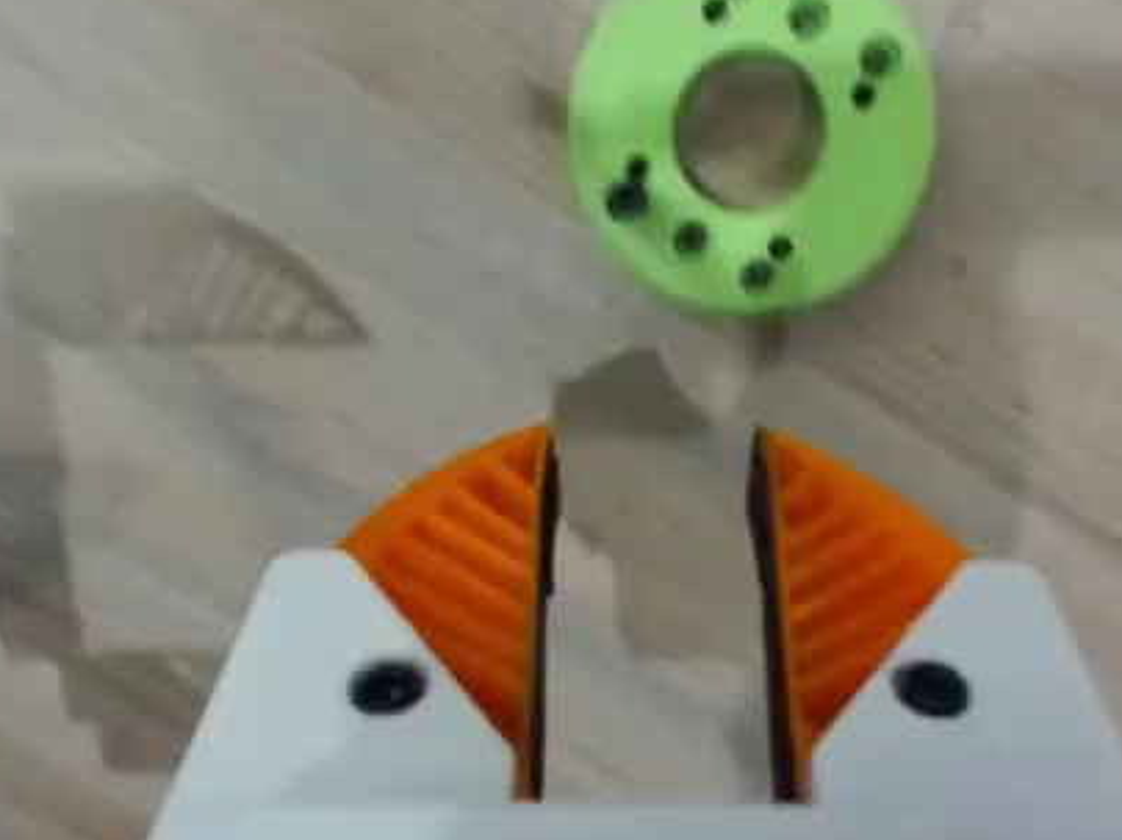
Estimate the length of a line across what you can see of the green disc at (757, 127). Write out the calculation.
Physical size ≈ 8.9 cm
Edge pixels: (569, 127), (935, 127)
Size in the image = 935 - 569 = 366 px
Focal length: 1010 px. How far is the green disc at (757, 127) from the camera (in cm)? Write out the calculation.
Depth = focal length * physical size / size in the image = 1010 * 8.9 / 366 = 24.6 cm
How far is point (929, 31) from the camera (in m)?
0.25
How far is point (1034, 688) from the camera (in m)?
0.10
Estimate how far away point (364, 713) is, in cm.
10.8
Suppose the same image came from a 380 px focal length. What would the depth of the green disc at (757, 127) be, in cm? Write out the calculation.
Depth = focal length * physical size / size in the image = 380 * 8.9 / 366 = 9.2 cm
